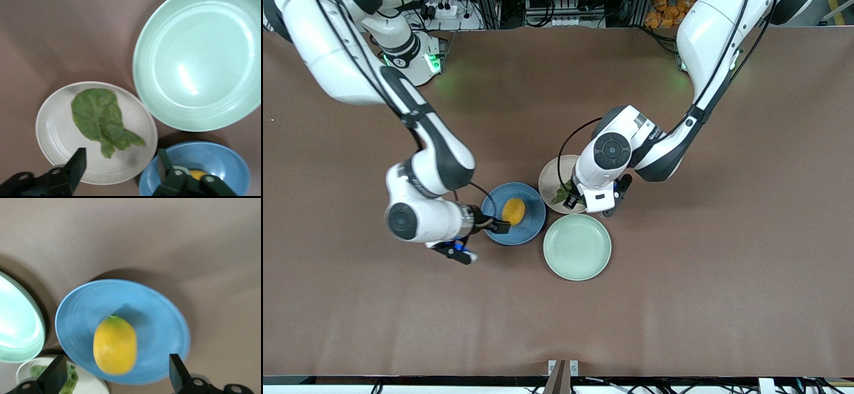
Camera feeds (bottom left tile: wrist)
Can you estimate how far the lemon @ 114,345 is from the blue plate @ 156,319 in m? Return JSON. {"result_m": 0.071}
Where along the depth axis is the blue plate @ 156,319, counting from the camera in m? Return JSON. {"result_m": 0.259}
Depth check: which is nearer the camera, the point at 156,371 or the lemon @ 114,345? Return JSON. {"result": "lemon @ 114,345"}
Say which is nearer to the lens: the point at 101,239 or the point at 226,347. Return JSON. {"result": "point at 101,239"}
